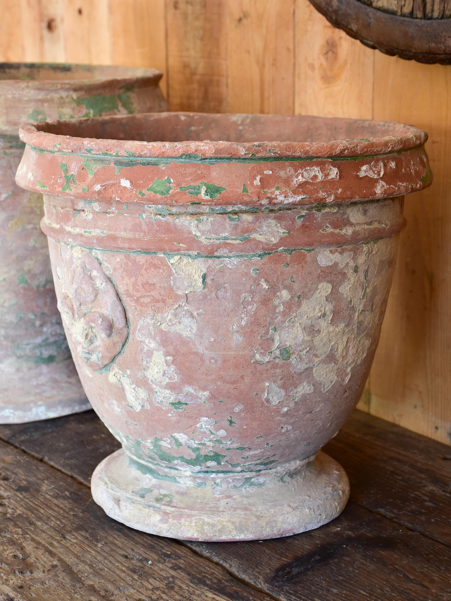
Question: Actual length of the flared pot rim at <221, 147>, please. Roughly is fine.
Answer: 0.5 m.

Question: Please work out how wide the terracotta garden urn at <224, 302> is. Roughly is fine.
Answer: 0.5 m.

Question: How long is the round pedestal foot of urn at <221, 499>, as best you can tell? Roughly is fine.
Answer: 0.3 m.

Question: What's the camera's distance to the flared pot rim at <221, 147>? Roughly is fine.
Answer: 1.3 m.

